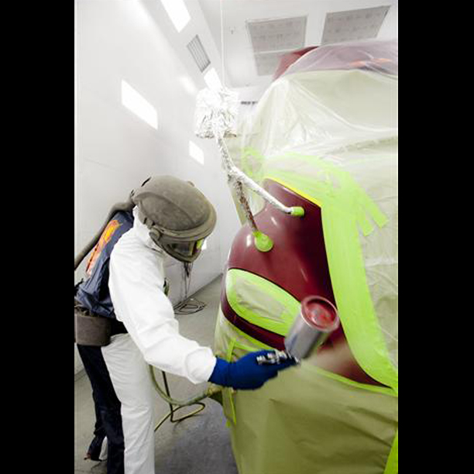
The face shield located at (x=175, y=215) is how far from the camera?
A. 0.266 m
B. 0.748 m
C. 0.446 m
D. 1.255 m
D
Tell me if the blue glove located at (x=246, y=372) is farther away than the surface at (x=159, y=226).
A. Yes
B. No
B
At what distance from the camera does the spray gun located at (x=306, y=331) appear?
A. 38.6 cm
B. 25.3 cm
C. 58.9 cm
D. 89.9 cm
D
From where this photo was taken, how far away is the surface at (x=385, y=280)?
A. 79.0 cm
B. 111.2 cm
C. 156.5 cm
B
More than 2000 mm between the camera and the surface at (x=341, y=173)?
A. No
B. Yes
A
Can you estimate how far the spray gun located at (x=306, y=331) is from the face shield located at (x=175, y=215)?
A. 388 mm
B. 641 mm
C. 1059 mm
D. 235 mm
B
